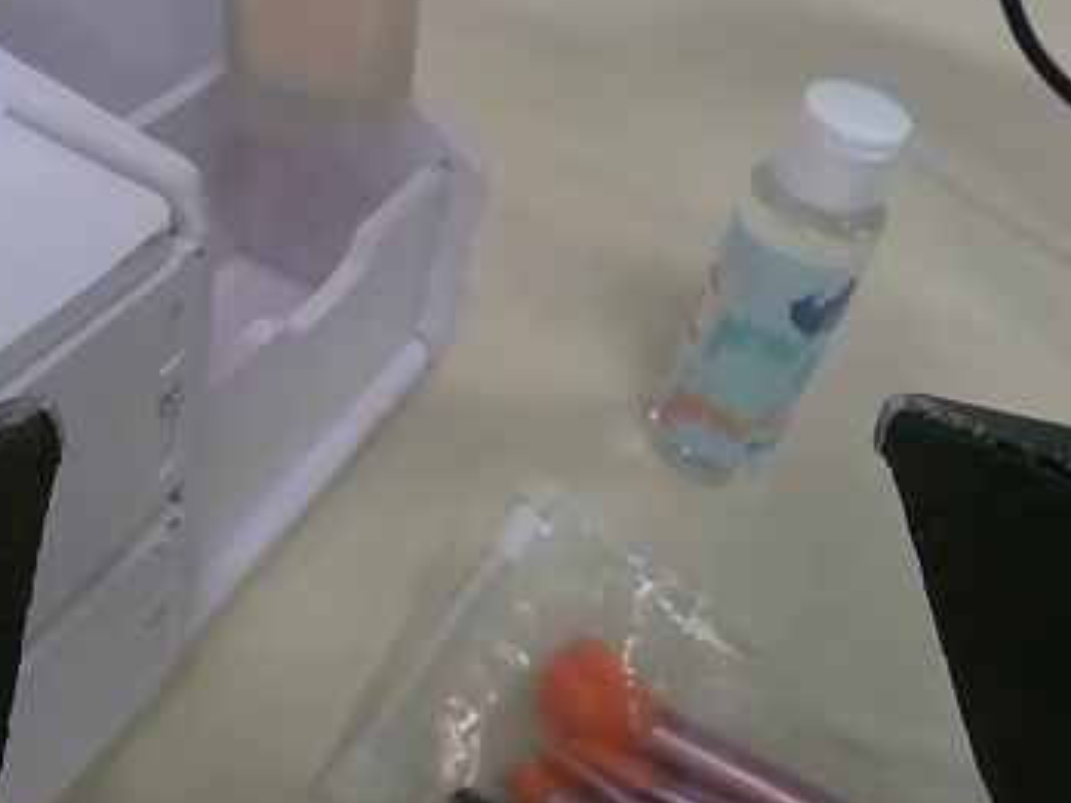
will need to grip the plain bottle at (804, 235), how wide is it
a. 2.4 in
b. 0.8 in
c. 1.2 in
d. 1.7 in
c. 1.2 in
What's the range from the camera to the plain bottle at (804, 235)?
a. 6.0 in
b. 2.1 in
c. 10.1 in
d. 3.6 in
c. 10.1 in
